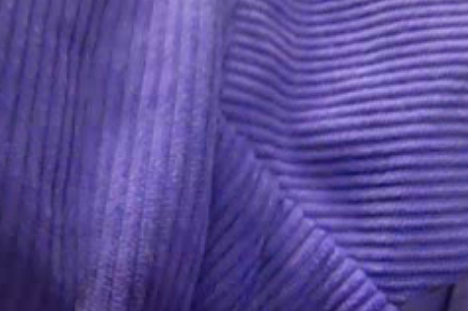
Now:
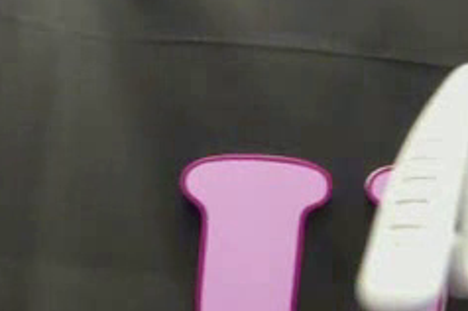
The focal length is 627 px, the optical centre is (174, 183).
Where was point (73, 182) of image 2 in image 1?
out of view
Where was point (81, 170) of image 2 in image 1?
out of view
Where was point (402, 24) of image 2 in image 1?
out of view
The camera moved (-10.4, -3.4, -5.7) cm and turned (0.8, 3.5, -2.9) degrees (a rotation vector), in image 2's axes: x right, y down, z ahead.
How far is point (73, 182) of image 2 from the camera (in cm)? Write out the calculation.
Match in image 1: out of view, so can't triangulate
Depth by eye ≈ 61.7 cm
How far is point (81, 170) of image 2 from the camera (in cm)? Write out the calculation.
Match in image 1: out of view, so can't triangulate
Depth by eye ≈ 62.1 cm
